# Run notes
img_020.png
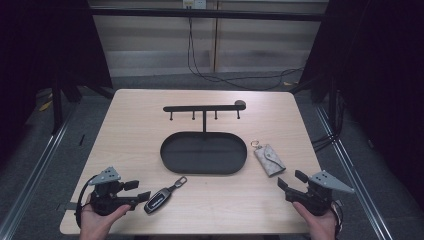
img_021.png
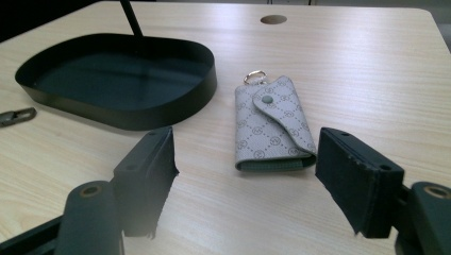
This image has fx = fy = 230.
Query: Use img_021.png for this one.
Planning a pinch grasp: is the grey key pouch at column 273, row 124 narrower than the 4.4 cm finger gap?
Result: No
